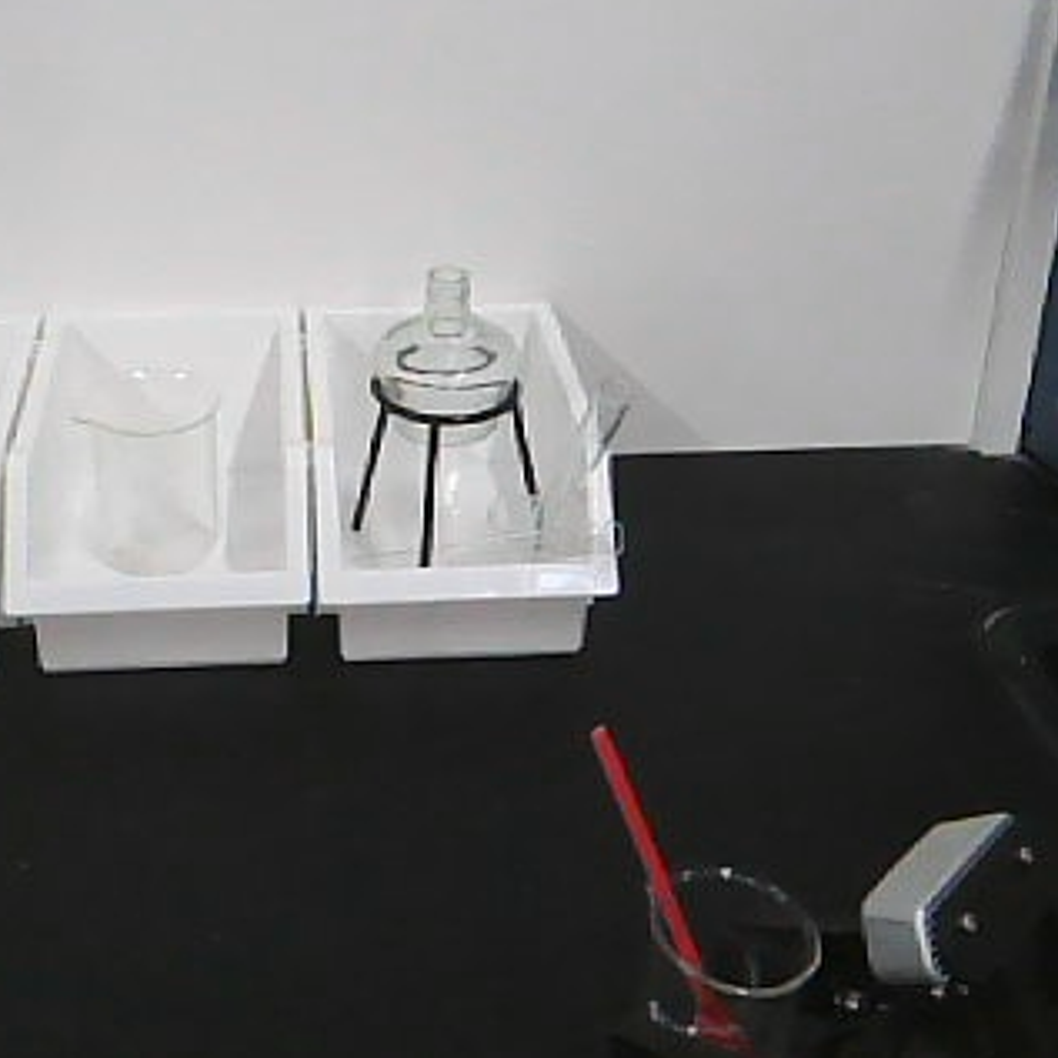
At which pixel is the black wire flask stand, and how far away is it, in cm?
(428, 465), 103.7 cm
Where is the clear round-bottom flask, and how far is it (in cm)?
(448, 378), 89.5 cm
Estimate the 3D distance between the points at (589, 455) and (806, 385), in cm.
26.9
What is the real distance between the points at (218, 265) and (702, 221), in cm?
29.8
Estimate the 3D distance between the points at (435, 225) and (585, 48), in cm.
13.8
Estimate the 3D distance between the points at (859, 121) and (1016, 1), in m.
0.11
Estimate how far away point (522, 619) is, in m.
0.86
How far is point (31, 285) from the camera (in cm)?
99.6
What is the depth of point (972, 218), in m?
1.03
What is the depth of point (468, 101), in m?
0.97
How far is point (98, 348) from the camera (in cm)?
100.6
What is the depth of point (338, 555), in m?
0.84
